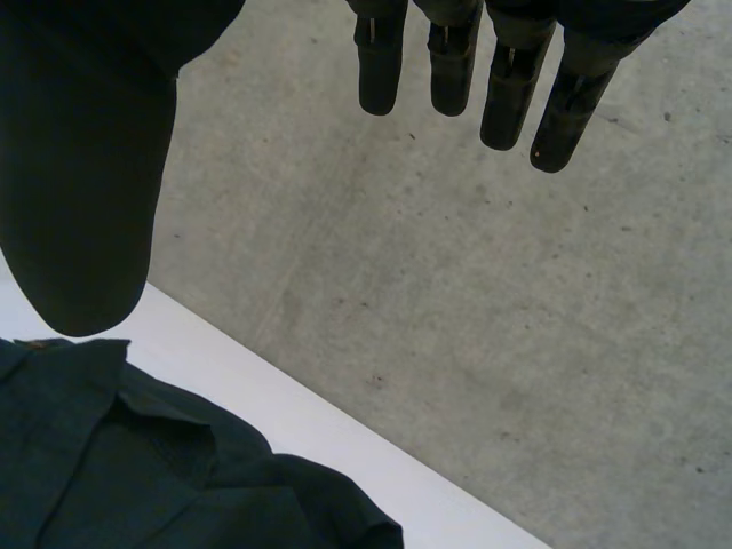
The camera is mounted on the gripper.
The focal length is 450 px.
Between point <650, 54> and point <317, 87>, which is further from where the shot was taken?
Point <317, 87>
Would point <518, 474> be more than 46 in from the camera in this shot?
No
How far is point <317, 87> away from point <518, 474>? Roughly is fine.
About 26 in
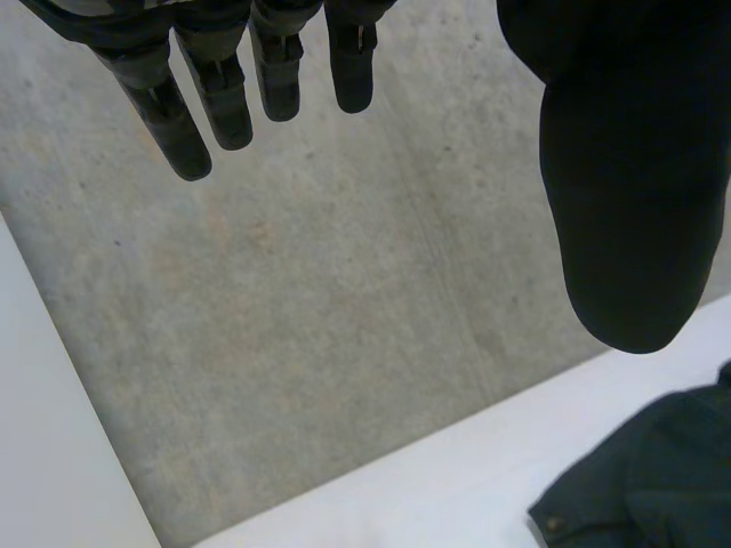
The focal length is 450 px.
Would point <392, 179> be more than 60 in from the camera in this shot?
No
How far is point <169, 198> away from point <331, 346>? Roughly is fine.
About 13 in
